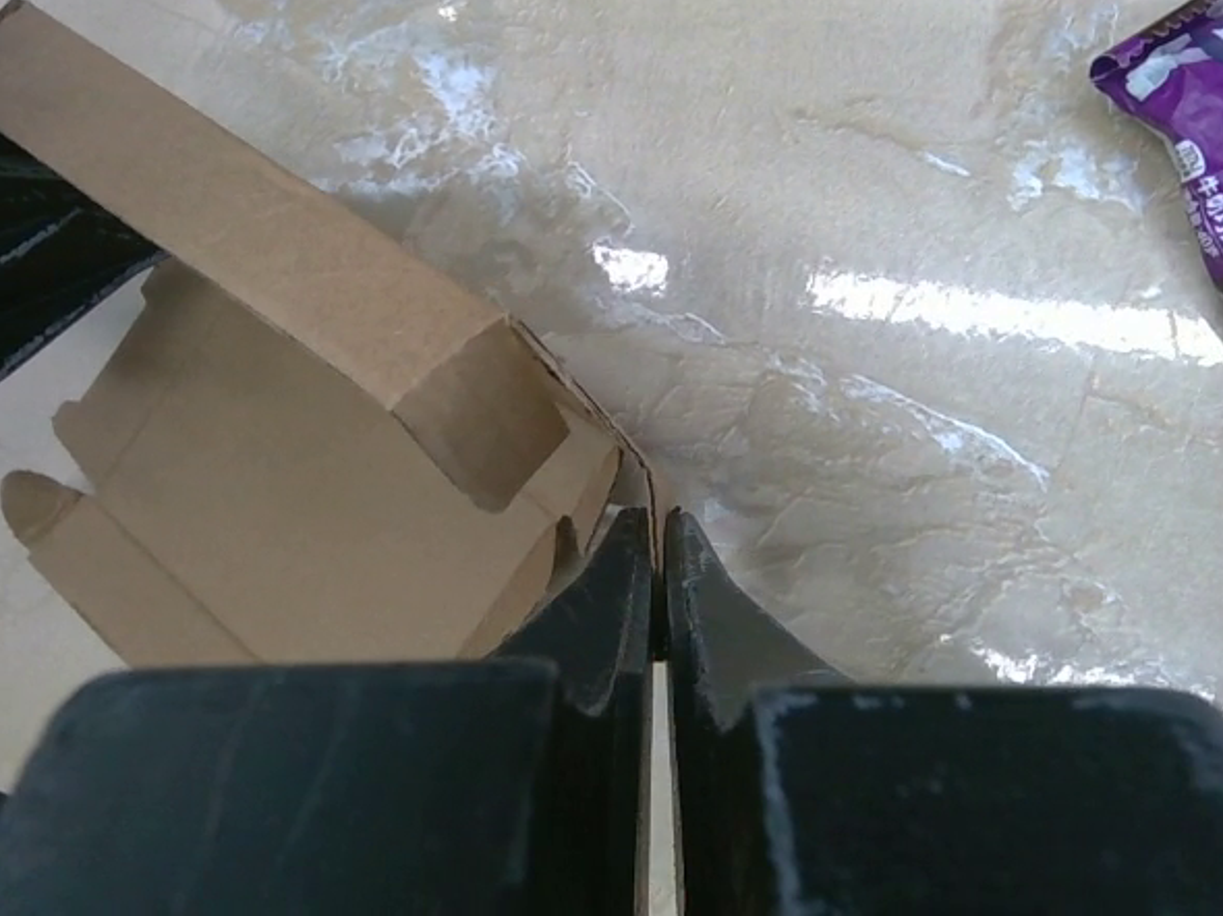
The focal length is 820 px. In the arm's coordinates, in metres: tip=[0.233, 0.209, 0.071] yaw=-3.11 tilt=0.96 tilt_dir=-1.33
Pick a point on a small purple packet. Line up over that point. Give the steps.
Small purple packet: at (1215, 77)
Spot straight below the gripper: (726, 514)
Gap right in the image ~ 0.104 m
Gap up in the image ~ 0.088 m
Image right, in the arm's axes = (cos(yaw), sin(yaw)) = (cos(-3.11), sin(-3.11)) = (-1.000, -0.032)
Image up, in the arm's axes = (-sin(yaw), cos(yaw)) = (0.032, -1.000)
Move = gap right * image right + gap up * image up = 0.104 * (-1.000, -0.032) + 0.088 * (0.032, -1.000) = (-0.101, -0.091) m
New position = tip + move = (0.233, 0.209) + (-0.101, -0.091) = (0.132, 0.118) m
Distance to move = sqrt((-0.101)**2 + (-0.091)**2) = 0.136 m
Lined up before moving (within 0.02 m)? 0.136 >= 0.02, so no
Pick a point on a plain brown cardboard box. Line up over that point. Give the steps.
Plain brown cardboard box: at (340, 465)
Spot straight below the gripper: (726, 514)
Gap right in the image ~ -0.106 m
Gap up in the image ~ 0.012 m
Image right, in the arm's axes = (cos(yaw), sin(yaw)) = (cos(-3.11), sin(-3.11)) = (-1.000, -0.032)
Image up, in the arm's axes = (-sin(yaw), cos(yaw)) = (0.032, -1.000)
Move = gap right * image right + gap up * image up = -0.106 * (-1.000, -0.032) + 0.012 * (0.032, -1.000) = (0.106, -0.009) m
New position = tip + move = (0.233, 0.209) + (0.106, -0.009) = (0.339, 0.200) m
Distance to move = sqrt(0.106**2 + (-0.009)**2) = 0.106 m
Lined up before moving (within 0.02 m)? 0.106 >= 0.02, so no
